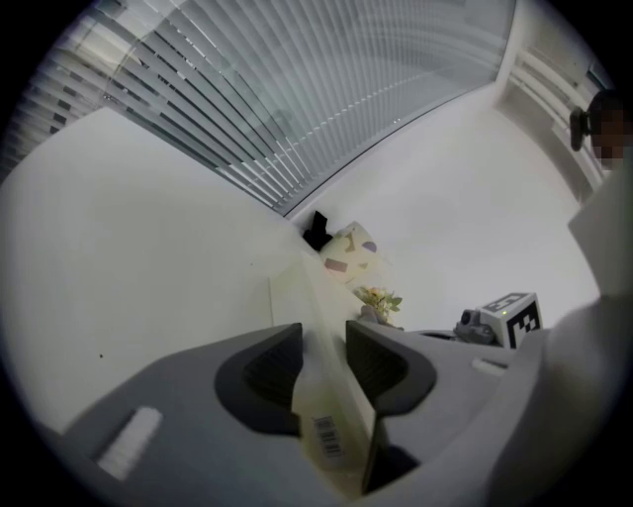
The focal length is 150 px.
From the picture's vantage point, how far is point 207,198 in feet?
0.580

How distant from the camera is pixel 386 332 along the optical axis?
0.075 meters

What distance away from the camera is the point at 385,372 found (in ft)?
0.187

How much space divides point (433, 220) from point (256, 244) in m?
0.706

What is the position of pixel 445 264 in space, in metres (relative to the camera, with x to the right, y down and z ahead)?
(0.540, 0.051, 0.518)

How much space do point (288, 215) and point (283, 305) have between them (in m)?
0.402

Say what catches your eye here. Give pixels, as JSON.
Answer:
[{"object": "paper barcode label", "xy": [325, 436]}]

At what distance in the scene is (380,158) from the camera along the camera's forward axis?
18.93 inches

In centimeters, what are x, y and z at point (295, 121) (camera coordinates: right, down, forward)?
(-5.2, -30.4, 27.6)

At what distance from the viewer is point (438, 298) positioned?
509 millimetres

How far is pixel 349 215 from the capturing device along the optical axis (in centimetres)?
70.8

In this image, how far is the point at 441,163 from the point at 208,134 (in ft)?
3.007

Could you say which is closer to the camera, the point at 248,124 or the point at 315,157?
the point at 248,124

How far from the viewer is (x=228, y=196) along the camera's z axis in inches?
9.54

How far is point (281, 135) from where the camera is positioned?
0.291 m

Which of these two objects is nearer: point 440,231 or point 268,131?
point 268,131

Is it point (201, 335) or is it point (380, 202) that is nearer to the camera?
point (201, 335)

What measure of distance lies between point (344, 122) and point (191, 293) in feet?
1.612
